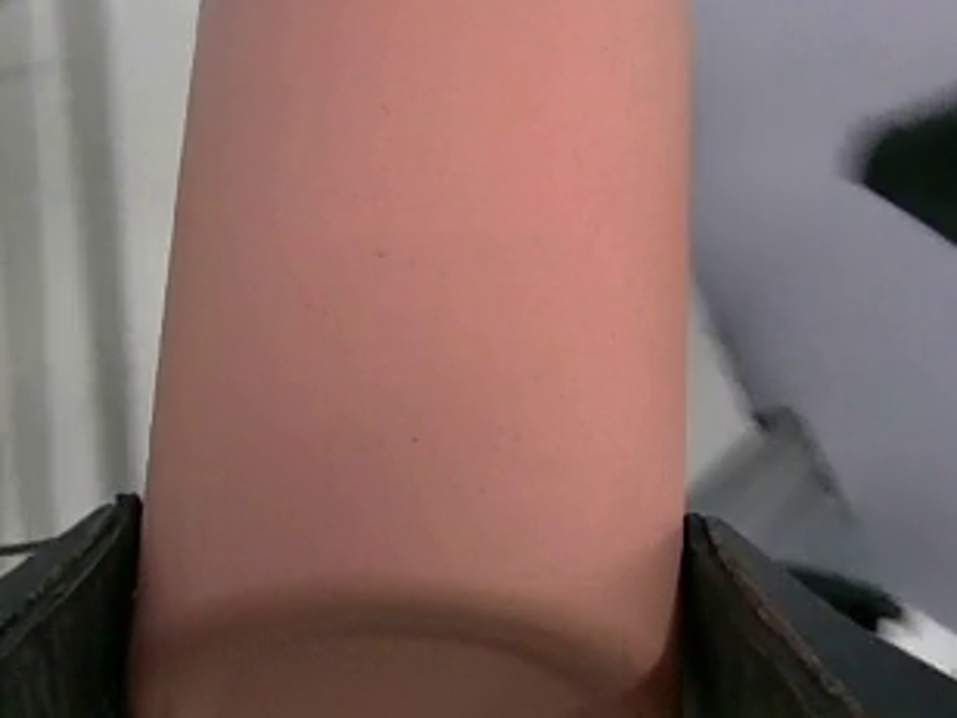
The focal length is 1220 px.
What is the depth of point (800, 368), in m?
0.821
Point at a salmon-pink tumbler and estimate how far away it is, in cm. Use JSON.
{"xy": [421, 442], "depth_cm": 11.5}
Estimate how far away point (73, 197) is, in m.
0.487
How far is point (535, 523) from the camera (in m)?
0.115
